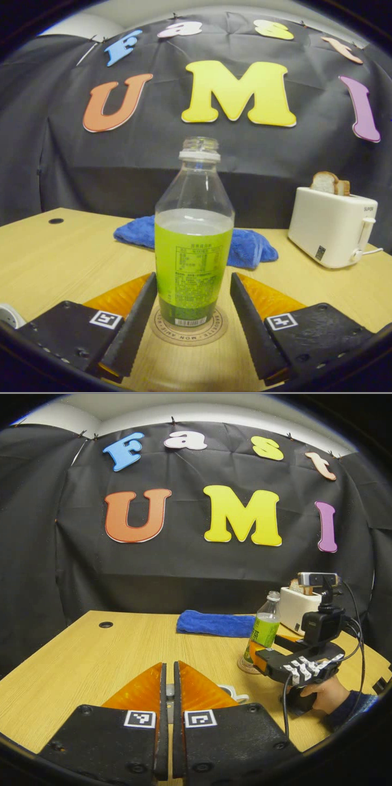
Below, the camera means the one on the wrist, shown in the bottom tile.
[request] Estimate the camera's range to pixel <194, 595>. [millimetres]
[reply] 672 millimetres.
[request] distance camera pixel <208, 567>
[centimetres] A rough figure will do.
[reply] 65 centimetres.
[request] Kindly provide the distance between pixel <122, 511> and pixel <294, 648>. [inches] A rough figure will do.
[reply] 31 inches.
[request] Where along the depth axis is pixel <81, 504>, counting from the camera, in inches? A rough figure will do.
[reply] 23 inches.
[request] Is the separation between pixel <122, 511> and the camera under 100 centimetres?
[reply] Yes.
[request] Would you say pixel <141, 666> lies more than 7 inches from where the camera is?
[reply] Yes.
